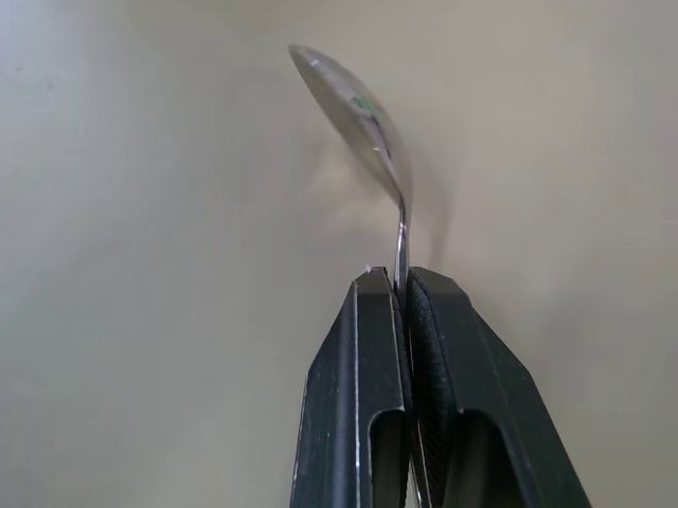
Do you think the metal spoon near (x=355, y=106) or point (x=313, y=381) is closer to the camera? point (x=313, y=381)
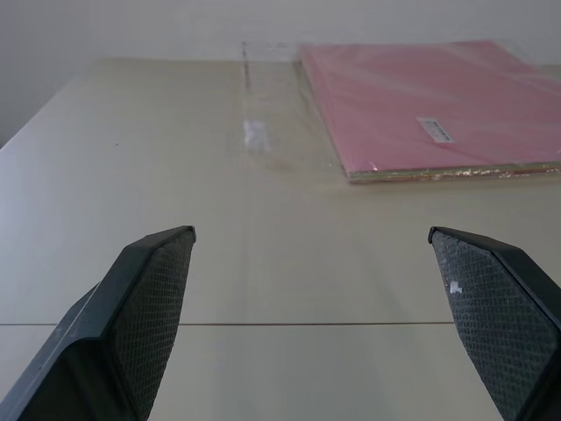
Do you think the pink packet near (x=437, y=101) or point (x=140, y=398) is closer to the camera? point (x=140, y=398)
